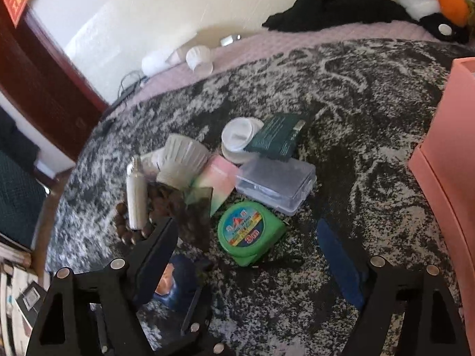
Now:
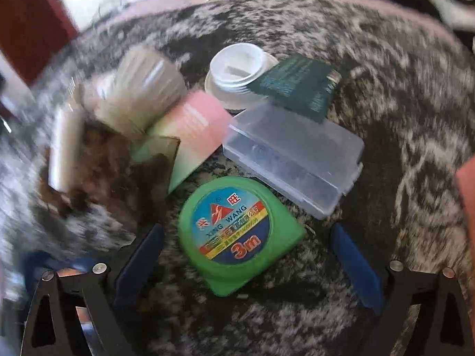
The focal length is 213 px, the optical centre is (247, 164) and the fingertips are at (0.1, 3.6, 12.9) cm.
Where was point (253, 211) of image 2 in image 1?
[254, 217]
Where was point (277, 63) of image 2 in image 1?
[262, 126]
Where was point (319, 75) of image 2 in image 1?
[289, 127]
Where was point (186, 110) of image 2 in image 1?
[212, 169]
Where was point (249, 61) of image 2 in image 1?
[245, 128]
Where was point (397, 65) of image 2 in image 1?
[355, 92]
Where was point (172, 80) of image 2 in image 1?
[201, 151]
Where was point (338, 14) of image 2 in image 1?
[309, 62]
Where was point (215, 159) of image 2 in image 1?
[234, 194]
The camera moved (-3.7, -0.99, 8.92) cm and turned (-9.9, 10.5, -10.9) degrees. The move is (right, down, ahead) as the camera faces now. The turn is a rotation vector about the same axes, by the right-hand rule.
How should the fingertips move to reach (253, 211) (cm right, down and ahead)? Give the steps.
Match in image 1: (254, 217)
Lens distortion: small
Corrected for the turn = (254, 217) rotated by (9.9, -10.5, 10.9) degrees = (209, 176)
Disparity in x = 209 - 253 = -44 px
Pixels from centre = 209 - 247 = -38 px
Depth = (focal length * move right - pixels from centre * move ahead) / disparity = (213 * (-3.7) - (-38) * 8.92) / (-44) = (-788.1 - (-338.96)) / (-44) = -449.14 / (-44) = 10.2 cm
Right of the camera = (x - centre x) * depth / focal length = (253 - 247) * 10.2 / 213 = 0.3 cm
Down from the camera = (y - centre y) * depth / focal length = (211 - 164) * 10.2 / 213 = 2.3 cm
From the fingertips = (right, down, depth) - fingertips = (0.3, 2.3, 10.2) - (0.1, 3.6, 12.9) = (0.2, -1.3, -2.7) cm
Between the fingers? no
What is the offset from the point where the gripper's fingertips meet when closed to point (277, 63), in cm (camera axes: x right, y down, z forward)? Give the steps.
Match in image 1: (262, 126)
Lens distortion: significant, but it mostly cancels in the depth
Corrected for the turn = (262, 126) rotated by (9.9, -10.5, 10.9) degrees = (234, 86)
Disparity in x = 234 - 277 = -43 px
Pixels from centre = 234 - 247 = -13 px
Depth = (focal length * move right - pixels from centre * move ahead) / disparity = (213 * (-3.7) - (-13) * 8.92) / (-43) = (-788.1 - (-115.96)) / (-43) = -672.14 / (-43) = 15.6 cm
Right of the camera ~ 2.5 cm
Down from the camera ~ -8.0 cm
From the fingertips = (right, down, depth) - fingertips = (2.5, -8.0, 15.6) - (0.1, 3.6, 12.9) = (2.4, -11.6, 2.7) cm
Between the fingers? no
